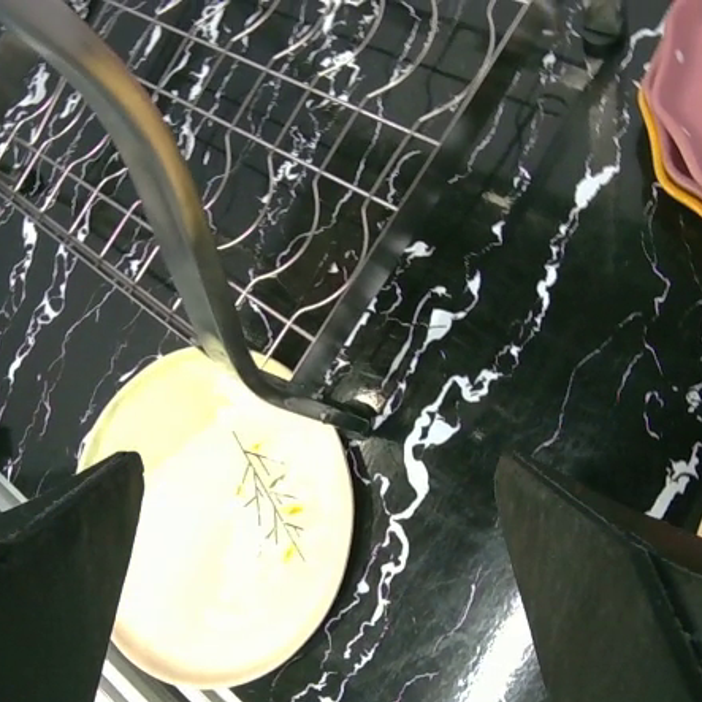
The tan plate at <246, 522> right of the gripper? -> No.
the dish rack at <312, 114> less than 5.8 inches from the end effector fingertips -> No.
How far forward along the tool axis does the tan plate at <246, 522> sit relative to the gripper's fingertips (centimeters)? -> Approx. 10.1 centimeters.
